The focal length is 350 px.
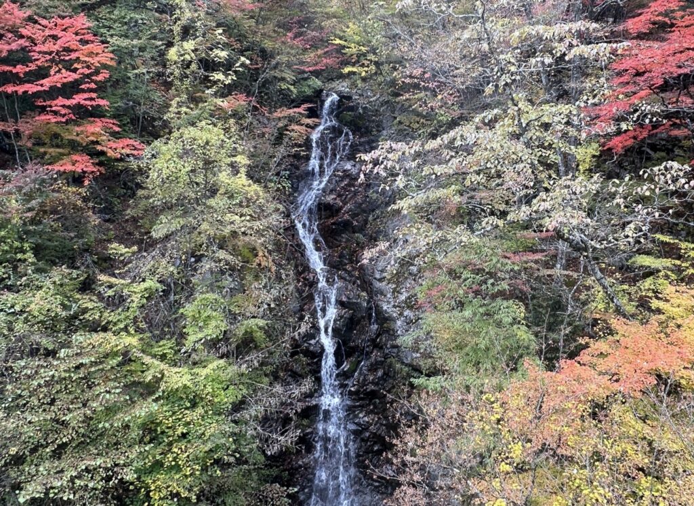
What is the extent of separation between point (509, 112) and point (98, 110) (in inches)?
456

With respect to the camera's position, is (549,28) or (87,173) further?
(87,173)

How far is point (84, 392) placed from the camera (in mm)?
5918

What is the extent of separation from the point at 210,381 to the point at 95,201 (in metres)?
7.45

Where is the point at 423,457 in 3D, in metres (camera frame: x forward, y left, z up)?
(7.70, -1.70, -4.53)

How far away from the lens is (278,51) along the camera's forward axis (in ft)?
51.5

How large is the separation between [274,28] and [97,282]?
45.8ft

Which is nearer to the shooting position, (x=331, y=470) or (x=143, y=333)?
(x=143, y=333)

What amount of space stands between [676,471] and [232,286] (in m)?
8.94

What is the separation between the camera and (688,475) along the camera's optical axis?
441 centimetres

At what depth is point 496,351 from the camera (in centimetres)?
738

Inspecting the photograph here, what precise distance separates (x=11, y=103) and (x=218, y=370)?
1024 centimetres

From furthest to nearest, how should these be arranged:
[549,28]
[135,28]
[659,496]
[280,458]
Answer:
[135,28]
[280,458]
[549,28]
[659,496]

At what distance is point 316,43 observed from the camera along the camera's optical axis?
19062 mm

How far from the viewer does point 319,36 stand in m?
18.3

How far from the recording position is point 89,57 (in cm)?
923

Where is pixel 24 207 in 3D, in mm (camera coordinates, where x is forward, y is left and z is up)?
(7484, 6955, 985)

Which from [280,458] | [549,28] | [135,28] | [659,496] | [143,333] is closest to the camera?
[659,496]

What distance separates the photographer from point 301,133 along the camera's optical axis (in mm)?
14727

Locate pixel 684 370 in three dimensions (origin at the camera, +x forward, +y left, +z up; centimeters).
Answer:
(515, -500, -173)

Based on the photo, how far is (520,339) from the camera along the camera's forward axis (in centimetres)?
725

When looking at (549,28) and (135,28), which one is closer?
(549,28)

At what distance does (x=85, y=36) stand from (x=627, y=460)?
14.0 meters
